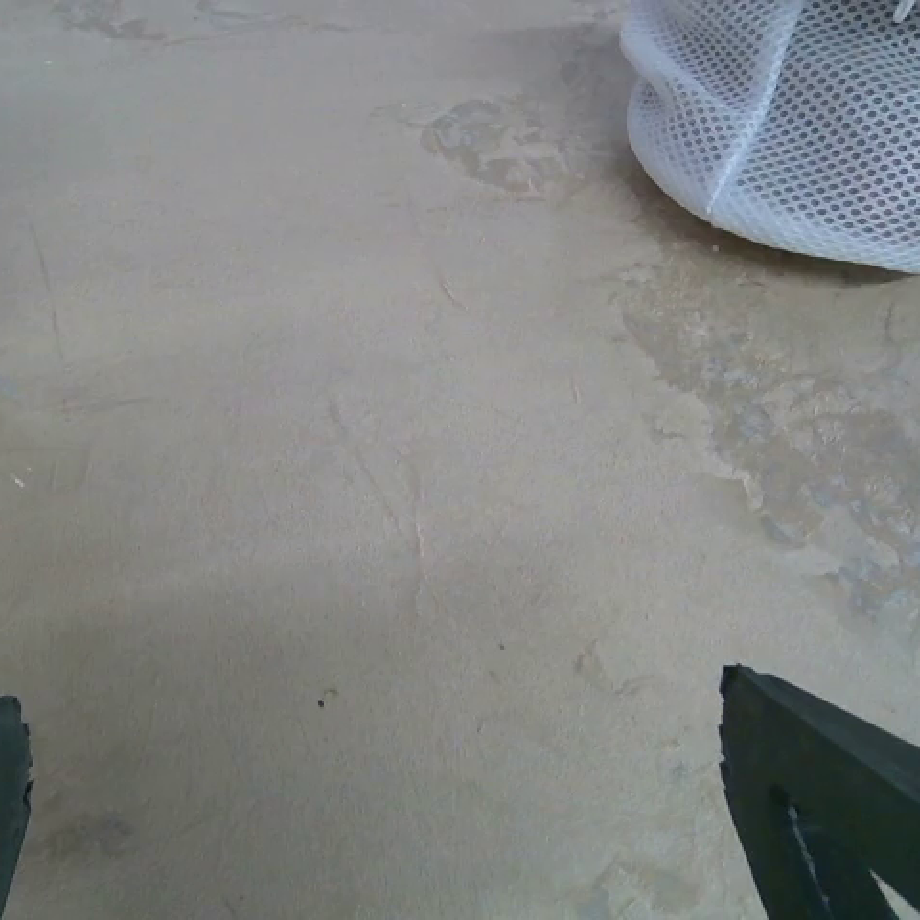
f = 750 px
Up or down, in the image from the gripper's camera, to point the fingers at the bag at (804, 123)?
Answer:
up
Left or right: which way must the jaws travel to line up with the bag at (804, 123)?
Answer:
right
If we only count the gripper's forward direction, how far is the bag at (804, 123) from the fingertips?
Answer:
~0.234 m
